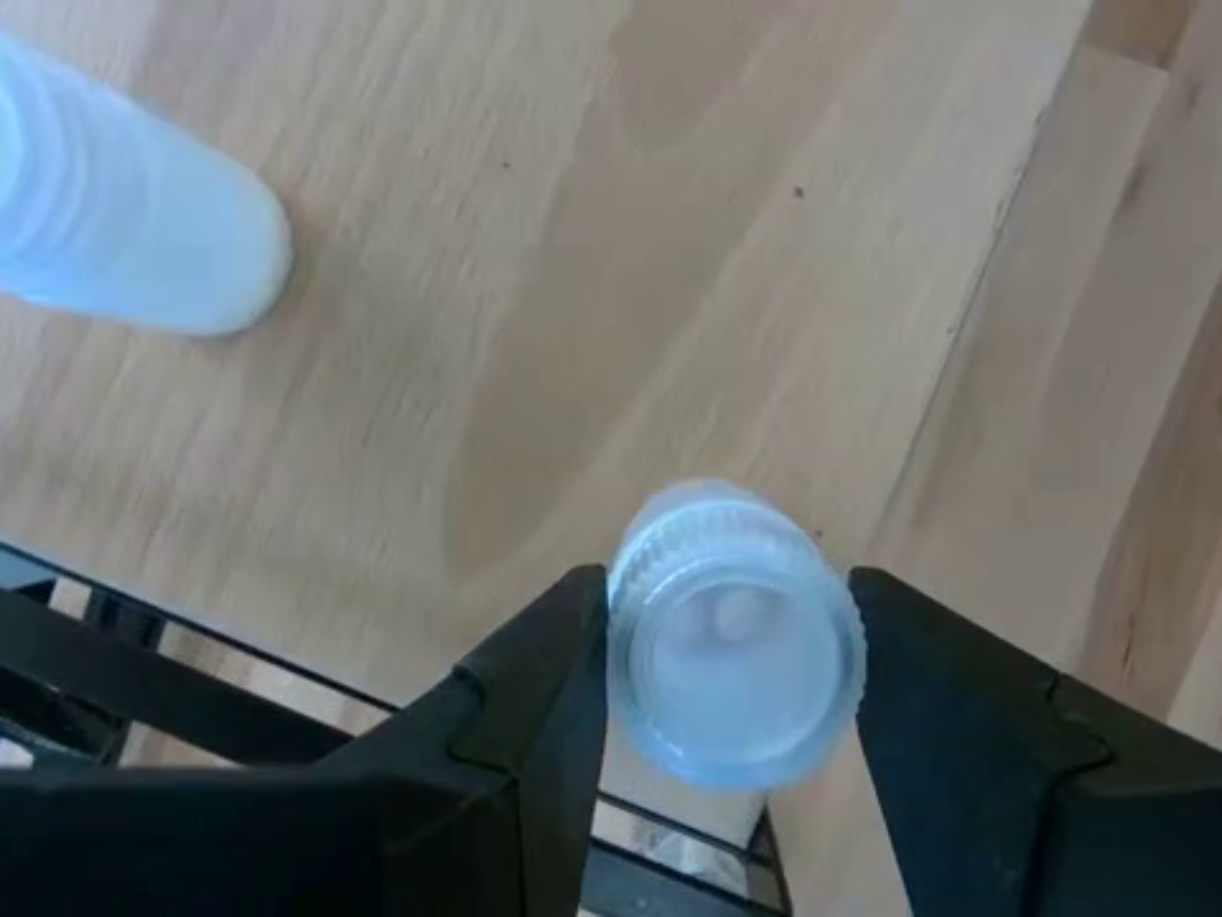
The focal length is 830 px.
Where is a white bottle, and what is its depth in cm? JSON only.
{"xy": [31, 192], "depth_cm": 9.9}
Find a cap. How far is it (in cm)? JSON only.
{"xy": [739, 638], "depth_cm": 9.3}
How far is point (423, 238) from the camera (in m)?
0.154
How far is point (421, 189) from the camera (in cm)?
15.4
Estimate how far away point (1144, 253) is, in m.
0.292
